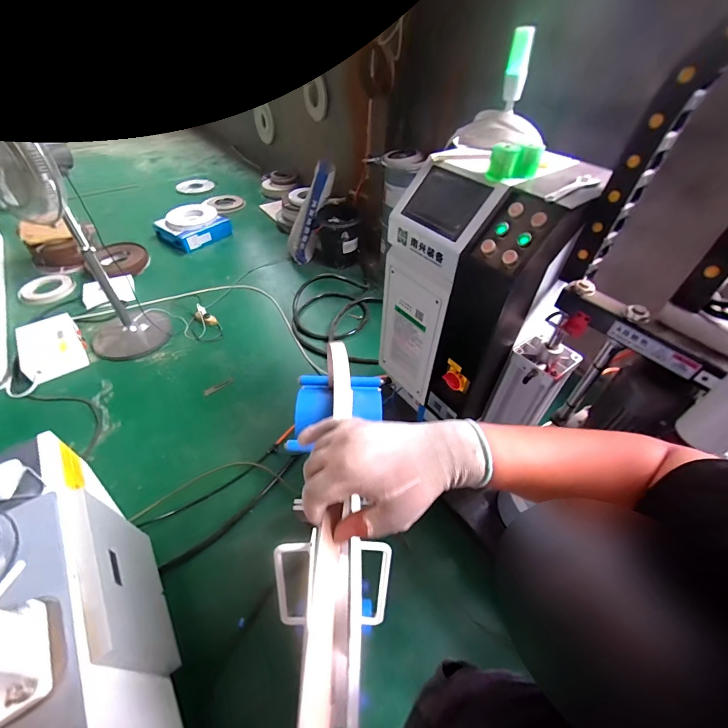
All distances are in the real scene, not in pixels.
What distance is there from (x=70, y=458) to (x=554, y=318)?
1435 millimetres

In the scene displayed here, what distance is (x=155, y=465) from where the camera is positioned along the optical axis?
157.0cm

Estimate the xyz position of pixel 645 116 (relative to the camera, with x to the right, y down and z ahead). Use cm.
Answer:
(52.4, -46.1, 65.6)

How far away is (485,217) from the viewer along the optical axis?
79.8 centimetres

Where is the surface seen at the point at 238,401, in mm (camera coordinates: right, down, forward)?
(-663, 199, 1862)

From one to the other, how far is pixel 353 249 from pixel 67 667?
2.449m

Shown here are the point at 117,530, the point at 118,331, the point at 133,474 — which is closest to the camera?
the point at 117,530

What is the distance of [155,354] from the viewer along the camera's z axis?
2.035m

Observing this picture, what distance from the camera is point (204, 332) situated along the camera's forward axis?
2.160 m

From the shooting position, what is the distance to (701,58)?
1.752 feet

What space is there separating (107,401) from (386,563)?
1.807m

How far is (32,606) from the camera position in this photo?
27.04 inches

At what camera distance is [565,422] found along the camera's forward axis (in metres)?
1.063

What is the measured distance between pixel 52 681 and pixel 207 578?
59.1 centimetres

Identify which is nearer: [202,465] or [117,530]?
[117,530]

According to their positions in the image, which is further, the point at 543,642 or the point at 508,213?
the point at 543,642

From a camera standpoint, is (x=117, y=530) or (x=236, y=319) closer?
(x=117, y=530)

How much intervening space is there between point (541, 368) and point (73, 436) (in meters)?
1.984

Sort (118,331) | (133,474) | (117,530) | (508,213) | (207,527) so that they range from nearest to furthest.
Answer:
(508,213), (117,530), (207,527), (133,474), (118,331)

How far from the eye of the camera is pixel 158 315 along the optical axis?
7.149 feet

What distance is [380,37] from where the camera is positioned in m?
1.841

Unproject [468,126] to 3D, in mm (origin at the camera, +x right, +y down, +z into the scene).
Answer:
(300, -682, 1014)

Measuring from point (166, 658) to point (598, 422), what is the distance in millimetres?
1337
